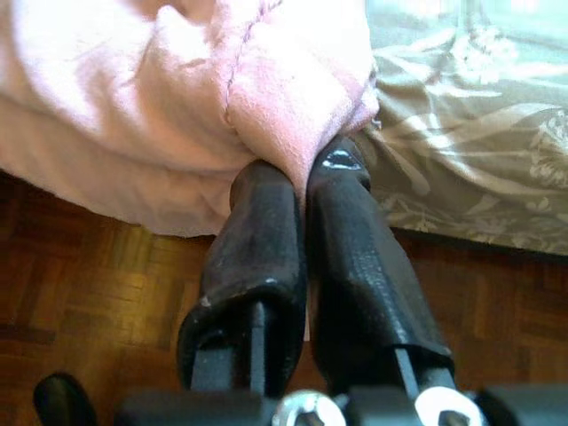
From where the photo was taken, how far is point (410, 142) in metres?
0.347

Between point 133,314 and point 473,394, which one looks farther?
point 133,314

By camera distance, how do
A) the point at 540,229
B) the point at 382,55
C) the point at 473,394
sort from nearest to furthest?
the point at 473,394, the point at 382,55, the point at 540,229

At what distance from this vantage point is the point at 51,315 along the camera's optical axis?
649mm

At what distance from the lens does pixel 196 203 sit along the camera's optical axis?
0.379 feet

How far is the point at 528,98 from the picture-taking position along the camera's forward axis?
353 mm

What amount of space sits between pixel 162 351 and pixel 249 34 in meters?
0.691

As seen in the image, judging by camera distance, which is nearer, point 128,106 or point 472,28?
point 128,106

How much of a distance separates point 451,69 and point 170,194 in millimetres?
331

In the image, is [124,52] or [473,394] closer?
[473,394]

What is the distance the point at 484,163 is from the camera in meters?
0.367

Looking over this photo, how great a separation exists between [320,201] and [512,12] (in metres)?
0.435

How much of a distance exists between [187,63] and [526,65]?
402 mm

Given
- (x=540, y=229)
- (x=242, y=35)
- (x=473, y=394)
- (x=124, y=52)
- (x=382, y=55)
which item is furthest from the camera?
(x=540, y=229)

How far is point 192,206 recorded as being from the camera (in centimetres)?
11.8

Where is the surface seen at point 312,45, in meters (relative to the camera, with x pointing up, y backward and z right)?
(0.039, -0.085, 0.007)

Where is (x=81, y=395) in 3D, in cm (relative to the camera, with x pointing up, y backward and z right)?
(-32.9, -61.8, -35.5)

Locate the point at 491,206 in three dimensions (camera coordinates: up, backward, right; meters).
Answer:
(0.003, -0.433, 0.259)

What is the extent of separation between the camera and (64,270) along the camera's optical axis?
2.191ft

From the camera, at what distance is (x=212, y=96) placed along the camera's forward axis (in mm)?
80

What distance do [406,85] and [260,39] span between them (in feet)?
0.951

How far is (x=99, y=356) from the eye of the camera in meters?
0.647

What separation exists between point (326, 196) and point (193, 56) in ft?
0.167
